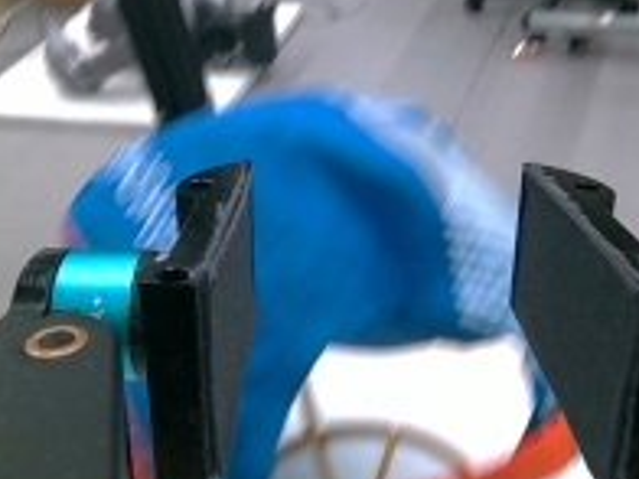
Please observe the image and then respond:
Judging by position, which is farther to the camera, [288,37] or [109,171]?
[288,37]

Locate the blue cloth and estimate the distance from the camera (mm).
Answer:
[347, 239], 164 mm

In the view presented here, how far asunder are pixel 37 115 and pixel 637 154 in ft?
5.214

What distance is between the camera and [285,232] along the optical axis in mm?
162

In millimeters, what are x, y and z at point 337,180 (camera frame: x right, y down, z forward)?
(4, -14, 169)

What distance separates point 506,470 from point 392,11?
2182 millimetres

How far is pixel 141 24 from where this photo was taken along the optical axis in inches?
43.99

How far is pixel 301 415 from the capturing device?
16.49 inches

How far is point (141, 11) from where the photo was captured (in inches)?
43.37

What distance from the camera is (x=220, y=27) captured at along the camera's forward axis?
1.934 meters

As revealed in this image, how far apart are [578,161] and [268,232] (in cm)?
146.7

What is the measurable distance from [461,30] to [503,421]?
181.0 centimetres

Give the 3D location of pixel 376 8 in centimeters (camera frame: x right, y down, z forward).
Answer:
(18.4, -74.7, 223.2)

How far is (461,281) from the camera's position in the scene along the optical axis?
0.548 ft

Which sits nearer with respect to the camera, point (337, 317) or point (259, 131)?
point (337, 317)

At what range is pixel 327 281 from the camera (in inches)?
6.22

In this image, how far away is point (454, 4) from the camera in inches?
84.86

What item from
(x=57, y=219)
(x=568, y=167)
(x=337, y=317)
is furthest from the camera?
(x=57, y=219)
